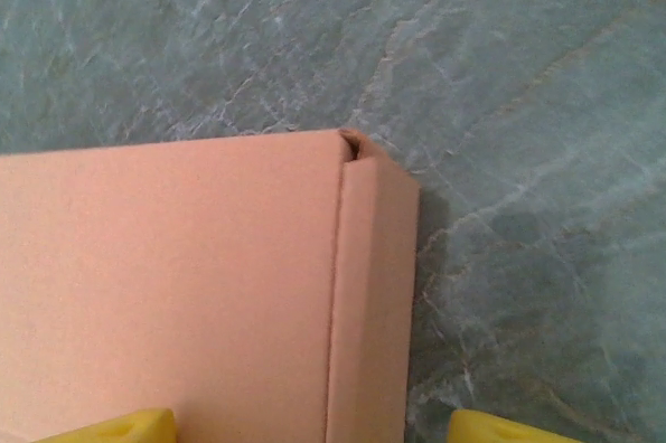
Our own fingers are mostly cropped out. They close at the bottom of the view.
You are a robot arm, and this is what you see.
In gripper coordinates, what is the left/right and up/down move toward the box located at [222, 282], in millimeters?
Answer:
19 millimetres to the left, 30 millimetres up
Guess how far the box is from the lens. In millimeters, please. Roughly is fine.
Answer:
89 millimetres
